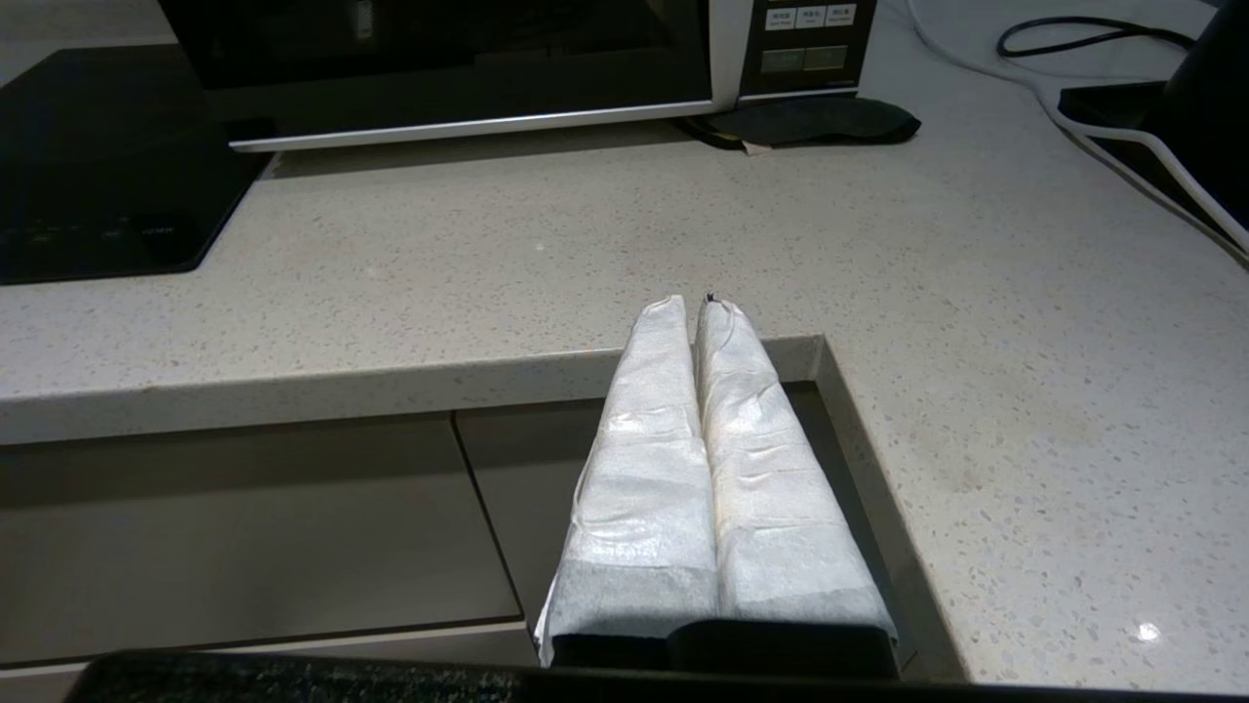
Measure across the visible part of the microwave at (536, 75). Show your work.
Actual size: about 47.2 cm
Endpoints: (197, 75), (859, 75)
Size in pixels = 859 - 197 = 662 px
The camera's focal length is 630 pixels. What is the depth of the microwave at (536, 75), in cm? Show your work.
Depth = focal length * actual size / size in pixels = 630 * 47.2 / 662 = 44.9 cm
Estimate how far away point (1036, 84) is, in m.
0.548
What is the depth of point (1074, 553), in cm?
25.8
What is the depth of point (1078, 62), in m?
0.578
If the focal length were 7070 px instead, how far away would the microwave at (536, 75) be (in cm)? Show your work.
Depth = focal length * actual size / size in pixels = 7070 * 47.2 / 662 = 504.1 cm
